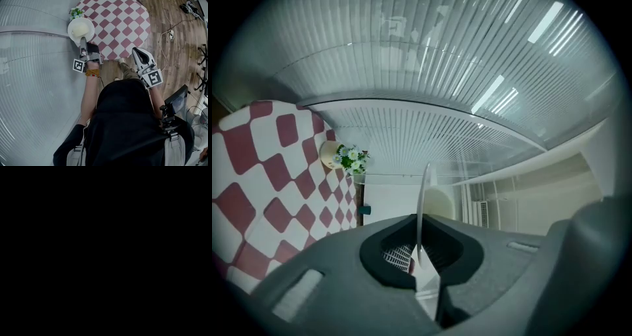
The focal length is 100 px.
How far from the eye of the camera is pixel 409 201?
8.084ft

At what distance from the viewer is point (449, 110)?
0.33 m

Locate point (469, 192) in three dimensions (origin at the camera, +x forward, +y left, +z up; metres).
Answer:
(2.440, -1.280, -0.655)

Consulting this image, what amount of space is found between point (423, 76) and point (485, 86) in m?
0.20

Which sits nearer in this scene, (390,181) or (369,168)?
(369,168)

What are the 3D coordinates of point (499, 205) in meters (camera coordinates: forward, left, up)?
(2.058, -2.030, -0.971)

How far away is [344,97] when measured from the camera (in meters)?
0.24

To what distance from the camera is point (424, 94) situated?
0.28 meters

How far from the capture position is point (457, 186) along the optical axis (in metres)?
2.91

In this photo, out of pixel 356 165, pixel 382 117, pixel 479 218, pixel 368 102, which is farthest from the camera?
pixel 479 218

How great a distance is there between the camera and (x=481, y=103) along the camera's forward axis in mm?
297

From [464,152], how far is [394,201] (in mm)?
2182

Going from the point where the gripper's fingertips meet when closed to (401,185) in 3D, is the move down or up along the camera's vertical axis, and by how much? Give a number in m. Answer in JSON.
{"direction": "down", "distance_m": 0.391}

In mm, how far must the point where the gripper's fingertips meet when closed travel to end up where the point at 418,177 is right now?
1410

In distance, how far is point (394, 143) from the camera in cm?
56.6

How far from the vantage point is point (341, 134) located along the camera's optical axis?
43.1cm

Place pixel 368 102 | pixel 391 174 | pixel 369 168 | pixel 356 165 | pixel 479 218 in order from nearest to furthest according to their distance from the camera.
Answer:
pixel 368 102, pixel 356 165, pixel 369 168, pixel 391 174, pixel 479 218

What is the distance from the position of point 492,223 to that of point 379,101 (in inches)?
129.26

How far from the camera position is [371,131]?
444 millimetres

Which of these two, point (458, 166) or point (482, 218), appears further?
point (482, 218)

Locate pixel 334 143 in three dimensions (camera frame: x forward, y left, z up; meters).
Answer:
(0.307, 0.335, 0.093)

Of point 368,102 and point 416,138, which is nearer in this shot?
point 368,102

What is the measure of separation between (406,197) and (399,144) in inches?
82.59

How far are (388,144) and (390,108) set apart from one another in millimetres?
299

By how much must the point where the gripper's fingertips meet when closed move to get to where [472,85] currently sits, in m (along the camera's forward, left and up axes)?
(0.125, -0.152, 0.311)

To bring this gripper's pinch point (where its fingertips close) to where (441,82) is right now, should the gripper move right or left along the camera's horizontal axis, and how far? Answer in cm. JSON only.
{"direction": "right", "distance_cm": 5.5}

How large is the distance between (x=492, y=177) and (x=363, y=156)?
2196mm
